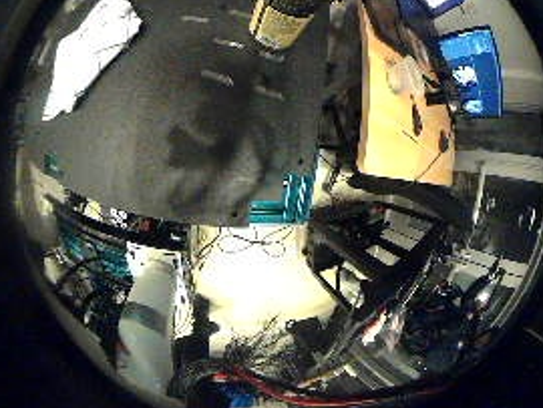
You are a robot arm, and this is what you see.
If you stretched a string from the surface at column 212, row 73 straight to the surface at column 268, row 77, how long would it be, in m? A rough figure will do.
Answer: Around 0.09 metres.
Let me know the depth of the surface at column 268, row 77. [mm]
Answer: Around 175 millimetres.
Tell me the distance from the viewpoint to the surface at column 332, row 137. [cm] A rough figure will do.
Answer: Around 109 centimetres.
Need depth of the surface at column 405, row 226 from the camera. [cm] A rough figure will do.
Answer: Around 155 centimetres.
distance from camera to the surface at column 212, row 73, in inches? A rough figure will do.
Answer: Around 6 inches.
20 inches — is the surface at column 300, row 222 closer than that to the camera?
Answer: Yes.
